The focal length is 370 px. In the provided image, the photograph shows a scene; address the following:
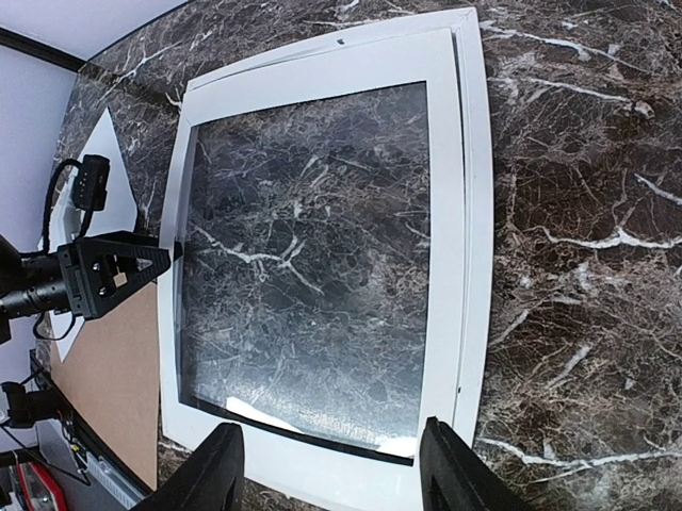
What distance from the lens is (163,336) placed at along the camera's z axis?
0.380 metres

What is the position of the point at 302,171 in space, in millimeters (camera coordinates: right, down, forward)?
(-26, -76, 321)

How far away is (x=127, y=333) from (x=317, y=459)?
0.310 metres

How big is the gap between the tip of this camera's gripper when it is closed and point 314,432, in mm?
228

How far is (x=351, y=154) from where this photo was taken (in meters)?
0.299

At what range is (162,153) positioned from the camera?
0.426 meters

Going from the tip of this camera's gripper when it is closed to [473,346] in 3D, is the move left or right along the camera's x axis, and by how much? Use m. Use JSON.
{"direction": "right", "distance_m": 0.097}

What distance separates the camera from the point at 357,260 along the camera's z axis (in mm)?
291

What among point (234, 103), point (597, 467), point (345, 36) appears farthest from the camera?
point (234, 103)

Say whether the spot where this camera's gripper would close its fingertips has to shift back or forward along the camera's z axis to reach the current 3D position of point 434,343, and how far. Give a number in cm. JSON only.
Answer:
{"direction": "forward", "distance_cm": 15.8}

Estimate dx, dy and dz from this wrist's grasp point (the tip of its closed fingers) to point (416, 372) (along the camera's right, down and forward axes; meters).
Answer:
(0.064, 0.035, 0.168)

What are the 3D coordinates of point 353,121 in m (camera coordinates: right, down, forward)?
(0.019, -0.116, 0.301)

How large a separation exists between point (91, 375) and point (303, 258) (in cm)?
45.3

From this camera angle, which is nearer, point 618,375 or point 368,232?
point 618,375

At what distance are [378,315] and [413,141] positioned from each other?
140 mm

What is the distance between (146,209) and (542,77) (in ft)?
1.508

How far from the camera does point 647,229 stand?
188 mm

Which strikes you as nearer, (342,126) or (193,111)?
(342,126)

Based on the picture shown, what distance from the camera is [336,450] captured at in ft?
0.935

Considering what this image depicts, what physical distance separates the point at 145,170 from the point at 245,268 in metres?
0.233

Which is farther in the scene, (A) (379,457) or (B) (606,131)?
(A) (379,457)

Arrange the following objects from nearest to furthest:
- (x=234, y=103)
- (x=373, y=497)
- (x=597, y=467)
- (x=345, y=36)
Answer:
(x=597, y=467)
(x=373, y=497)
(x=345, y=36)
(x=234, y=103)

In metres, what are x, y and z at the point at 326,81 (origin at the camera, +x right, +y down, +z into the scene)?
(-0.004, -0.163, 0.315)

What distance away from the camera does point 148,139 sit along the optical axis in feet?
1.465

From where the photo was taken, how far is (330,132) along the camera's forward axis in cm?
31.0

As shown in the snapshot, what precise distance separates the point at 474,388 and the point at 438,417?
0.037 metres

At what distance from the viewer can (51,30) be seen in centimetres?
52.2
